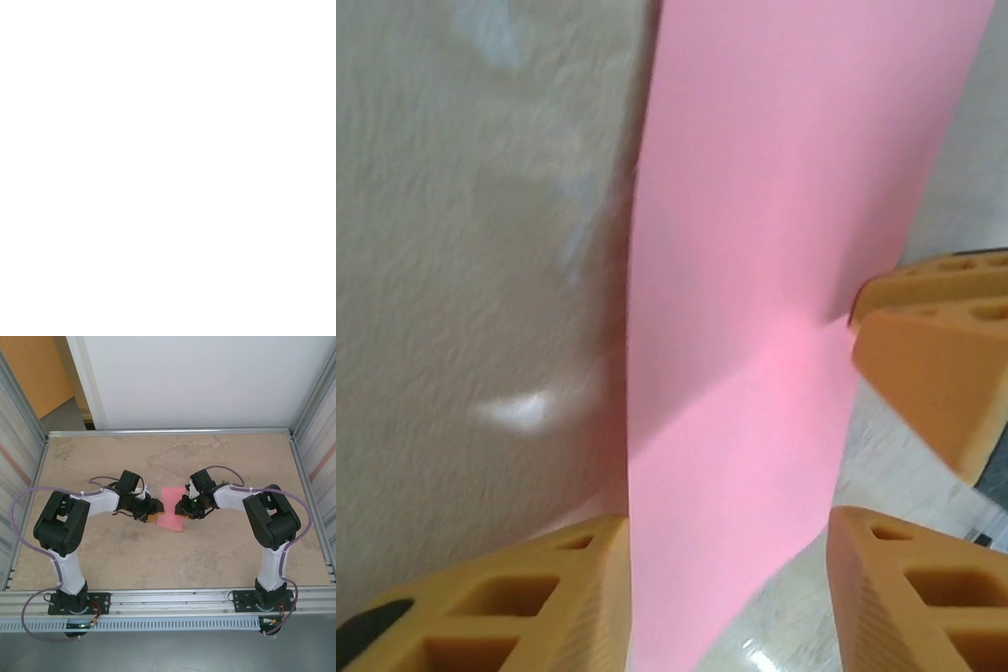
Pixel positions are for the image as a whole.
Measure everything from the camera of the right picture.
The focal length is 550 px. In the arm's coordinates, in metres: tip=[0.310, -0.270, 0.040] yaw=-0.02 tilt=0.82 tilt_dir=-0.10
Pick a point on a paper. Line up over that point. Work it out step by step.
Paper: pixel (770, 280)
Spot straight below the gripper: (639, 465)
Gap right in the image ~ 0.037 m
Gap up in the image ~ 0.029 m
Image right, in the arm's axes = (cos(yaw), sin(yaw)) = (cos(-0.02), sin(-0.02)) = (1.000, -0.020)
Image up, in the arm's axes = (-sin(yaw), cos(yaw)) = (0.020, 1.000)
Move = gap right * image right + gap up * image up = 0.037 * (1.000, -0.020) + 0.029 * (0.020, 1.000) = (0.038, 0.028) m
Goal = tip + move = (0.310, -0.270) + (0.038, 0.028) = (0.348, -0.242) m
Distance to move = sqrt(0.038**2 + 0.028**2) = 0.047 m
Already lined up (within 0.02 m)? 0.047 >= 0.02, so no
